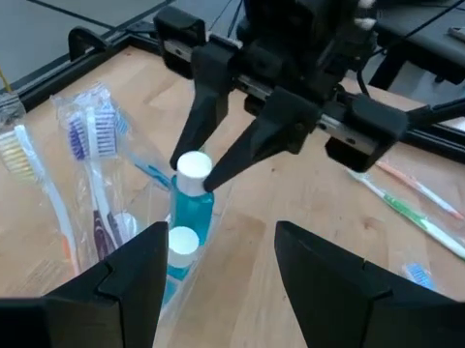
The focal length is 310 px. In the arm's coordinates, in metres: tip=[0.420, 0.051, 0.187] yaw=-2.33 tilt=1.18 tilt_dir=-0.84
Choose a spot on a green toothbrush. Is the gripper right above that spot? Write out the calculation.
Green toothbrush: pixel (400, 207)
Where the gripper would land: below the picture
Gap right in the picture ≈ 0.292 m
Gap up in the picture ≈ 0.199 m
Picture right, in the arm's axes = (cos(yaw), sin(yaw)) = (cos(-2.33), sin(-2.33)) = (-0.688, -0.725)
Picture up, in the arm's axes = (-sin(yaw), cos(yaw)) = (0.725, -0.688)
Move = gap right * picture right + gap up * picture up = 0.292 * (-0.688, -0.725) + 0.199 * (0.725, -0.688) = (-0.057, -0.349) m
Target = tip + move = (0.420, 0.051) + (-0.057, -0.349) = (0.363, -0.298) m
Length of the move = sqrt((-0.057)^2 + (-0.349)^2) = 0.354 m
Lined up (within 0.02 m)? 0.354 >= 0.02, so no
